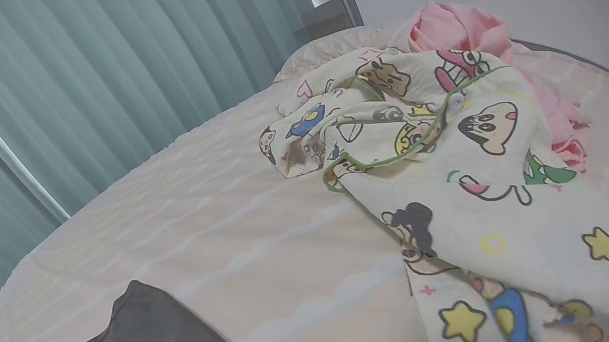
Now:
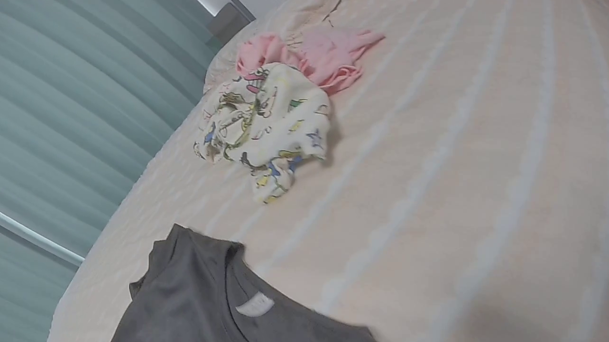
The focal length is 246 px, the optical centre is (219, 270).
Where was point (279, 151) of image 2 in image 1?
[572, 294]
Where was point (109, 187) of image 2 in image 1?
[125, 147]
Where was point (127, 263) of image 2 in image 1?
[88, 272]
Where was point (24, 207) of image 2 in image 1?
[24, 135]
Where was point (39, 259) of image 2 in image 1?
[20, 198]
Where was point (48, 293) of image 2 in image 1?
[19, 238]
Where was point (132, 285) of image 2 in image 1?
out of view
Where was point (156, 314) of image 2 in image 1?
out of view
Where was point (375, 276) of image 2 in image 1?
out of view
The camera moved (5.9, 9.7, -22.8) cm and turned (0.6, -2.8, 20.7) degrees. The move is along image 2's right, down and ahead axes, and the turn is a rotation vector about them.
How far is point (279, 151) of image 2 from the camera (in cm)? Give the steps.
In image 1: (572, 294)
Lens distortion: too large to triangulate
Estimated depth ≈ 25.8 cm
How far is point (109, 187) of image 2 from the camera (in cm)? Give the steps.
In image 1: (125, 147)
Lens distortion: too large to triangulate
Estimated depth ≈ 143.6 cm
